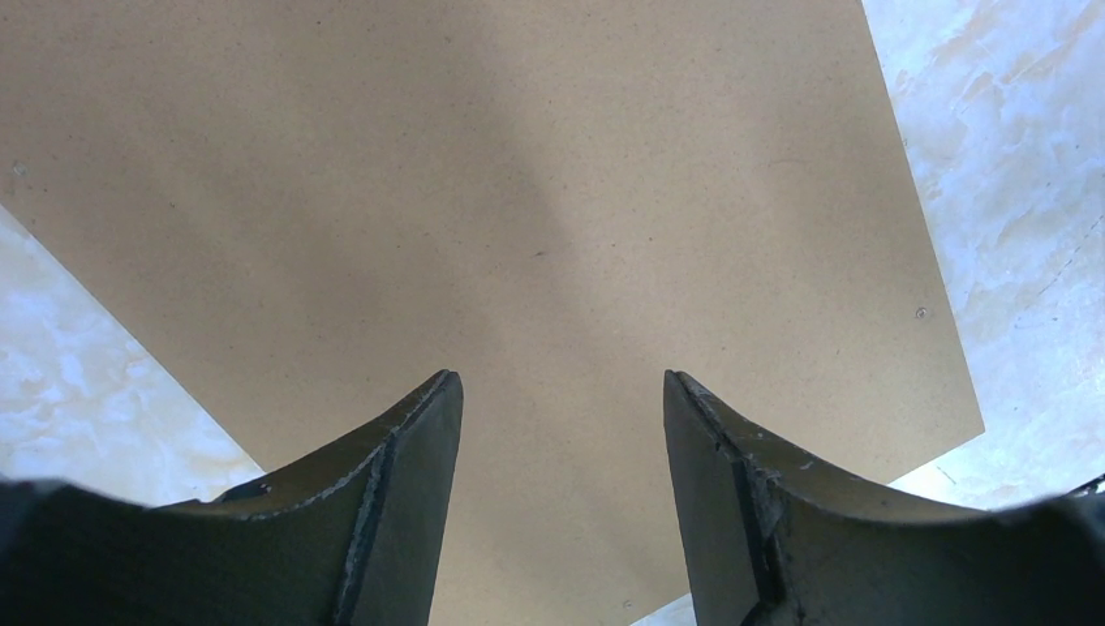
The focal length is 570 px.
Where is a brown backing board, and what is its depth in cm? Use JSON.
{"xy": [558, 198], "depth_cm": 22.2}
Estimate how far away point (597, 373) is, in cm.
25.1
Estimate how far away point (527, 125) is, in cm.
21.2
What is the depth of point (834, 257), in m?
0.25
